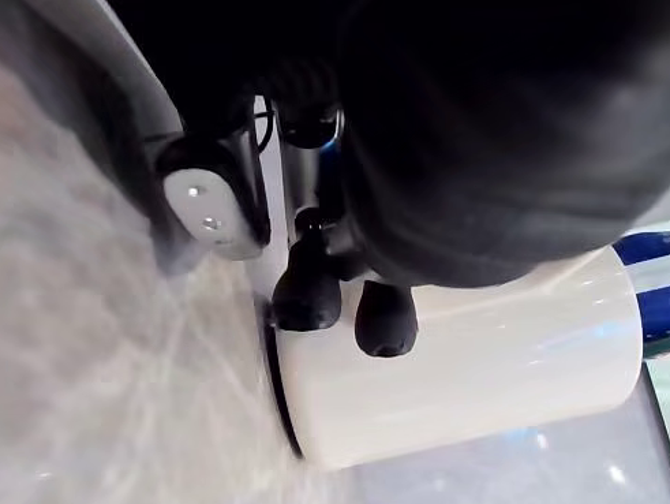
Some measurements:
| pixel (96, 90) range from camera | 3.3 in |
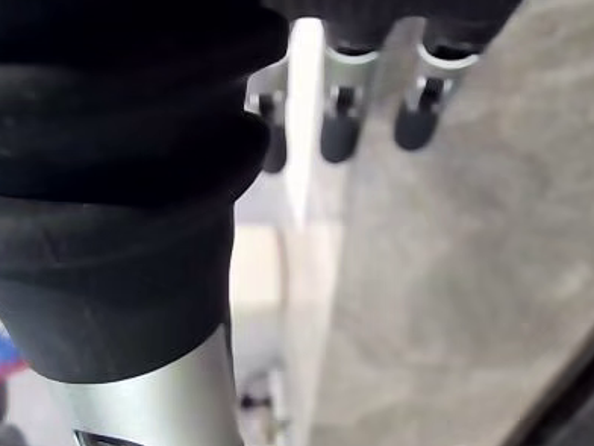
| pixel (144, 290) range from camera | 2.8 in |
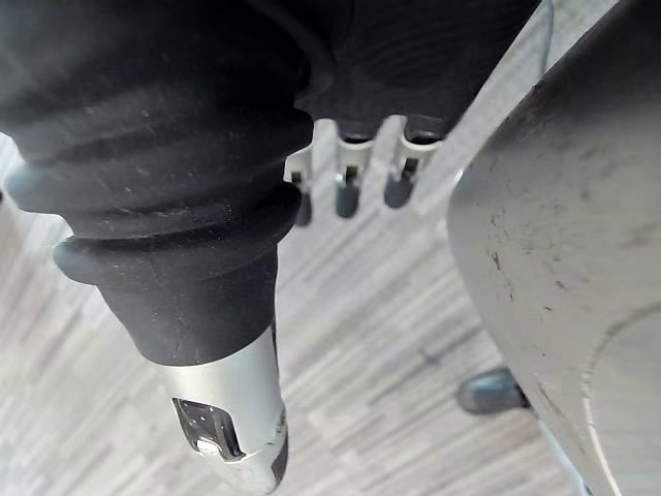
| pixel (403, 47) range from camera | 3.0 in |
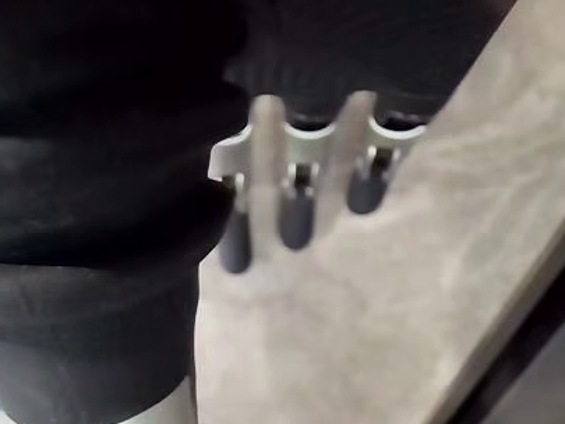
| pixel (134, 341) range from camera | 2.6 in |
